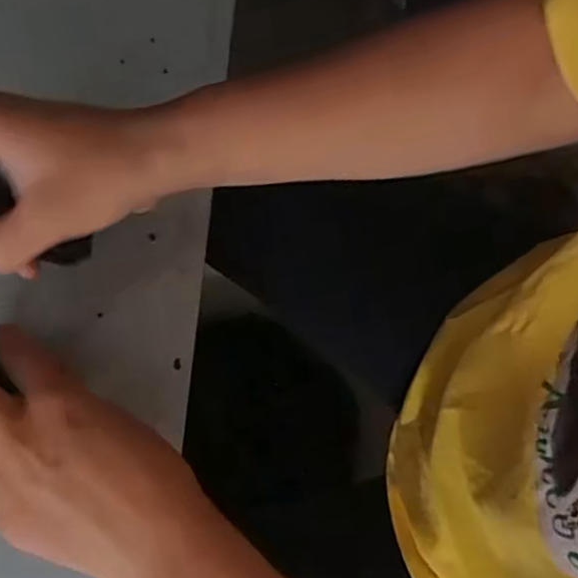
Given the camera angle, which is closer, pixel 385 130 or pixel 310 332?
pixel 385 130

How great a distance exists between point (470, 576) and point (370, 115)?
25.1cm

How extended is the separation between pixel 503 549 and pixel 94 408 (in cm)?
22.0

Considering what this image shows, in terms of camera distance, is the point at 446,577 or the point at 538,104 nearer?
the point at 538,104

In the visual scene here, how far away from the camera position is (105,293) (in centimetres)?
33.2

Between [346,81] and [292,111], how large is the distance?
2.7 centimetres

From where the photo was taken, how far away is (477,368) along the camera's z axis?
0.372 metres

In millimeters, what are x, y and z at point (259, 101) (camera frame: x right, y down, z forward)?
(-15, -79, 278)

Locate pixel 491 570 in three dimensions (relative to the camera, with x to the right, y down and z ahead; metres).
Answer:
(0.104, 0.150, 0.342)

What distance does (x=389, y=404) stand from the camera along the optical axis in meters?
0.613

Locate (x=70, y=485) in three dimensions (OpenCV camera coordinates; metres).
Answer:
(-0.088, 0.079, 0.234)

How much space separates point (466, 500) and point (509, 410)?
6.4 cm

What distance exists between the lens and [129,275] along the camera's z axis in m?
0.338

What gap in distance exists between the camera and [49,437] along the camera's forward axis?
0.239 metres

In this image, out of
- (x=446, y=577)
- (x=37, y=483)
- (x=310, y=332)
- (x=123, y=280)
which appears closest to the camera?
(x=37, y=483)

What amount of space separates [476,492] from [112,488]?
0.197 meters

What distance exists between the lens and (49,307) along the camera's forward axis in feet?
1.057

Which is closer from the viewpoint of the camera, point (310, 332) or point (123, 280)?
point (123, 280)

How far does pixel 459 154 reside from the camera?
0.335 meters

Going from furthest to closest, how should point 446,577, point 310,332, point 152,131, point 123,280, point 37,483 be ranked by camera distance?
point 310,332
point 446,577
point 123,280
point 152,131
point 37,483

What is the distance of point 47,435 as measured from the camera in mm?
239

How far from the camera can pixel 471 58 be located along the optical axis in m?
0.306

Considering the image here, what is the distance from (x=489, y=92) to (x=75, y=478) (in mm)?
246
